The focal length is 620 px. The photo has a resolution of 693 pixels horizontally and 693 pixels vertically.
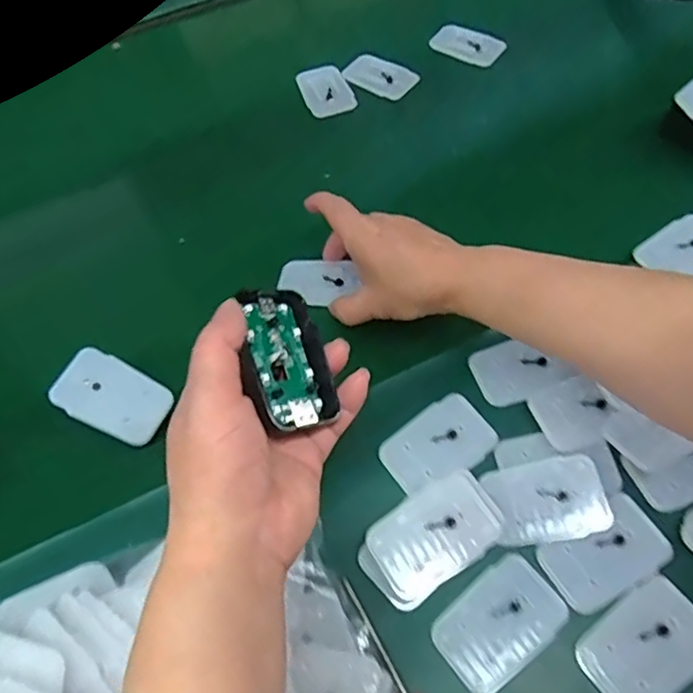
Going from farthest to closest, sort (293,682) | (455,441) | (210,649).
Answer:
(455,441) > (293,682) > (210,649)

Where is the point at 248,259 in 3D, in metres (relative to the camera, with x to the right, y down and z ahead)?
(-0.137, -0.121, 0.857)

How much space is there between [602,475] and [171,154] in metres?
0.702

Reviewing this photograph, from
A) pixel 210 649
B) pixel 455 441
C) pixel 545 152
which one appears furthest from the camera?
pixel 545 152

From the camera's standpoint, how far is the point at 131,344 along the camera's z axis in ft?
2.711

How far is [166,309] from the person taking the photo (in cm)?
84.5

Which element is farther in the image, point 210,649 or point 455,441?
point 455,441

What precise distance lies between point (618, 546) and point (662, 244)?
23.6 cm

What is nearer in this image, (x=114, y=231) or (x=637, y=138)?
(x=637, y=138)

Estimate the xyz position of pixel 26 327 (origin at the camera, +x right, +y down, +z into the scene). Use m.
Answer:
(-0.400, -0.023, 0.769)

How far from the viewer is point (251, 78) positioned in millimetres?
821

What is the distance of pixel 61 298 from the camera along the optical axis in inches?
31.37

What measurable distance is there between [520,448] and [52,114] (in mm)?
729

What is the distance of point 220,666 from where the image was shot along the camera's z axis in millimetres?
212

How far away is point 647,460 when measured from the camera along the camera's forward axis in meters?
0.374

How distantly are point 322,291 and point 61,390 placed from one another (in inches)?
7.55

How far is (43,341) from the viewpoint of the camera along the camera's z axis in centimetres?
77.4

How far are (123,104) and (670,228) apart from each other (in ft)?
2.242

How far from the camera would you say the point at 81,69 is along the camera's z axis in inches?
31.08

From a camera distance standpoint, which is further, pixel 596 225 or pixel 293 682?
pixel 596 225

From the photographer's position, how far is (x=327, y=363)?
0.306m

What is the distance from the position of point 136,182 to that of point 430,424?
61.9 cm

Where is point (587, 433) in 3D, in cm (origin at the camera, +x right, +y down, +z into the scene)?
(15.0, 5.4, 38.3)
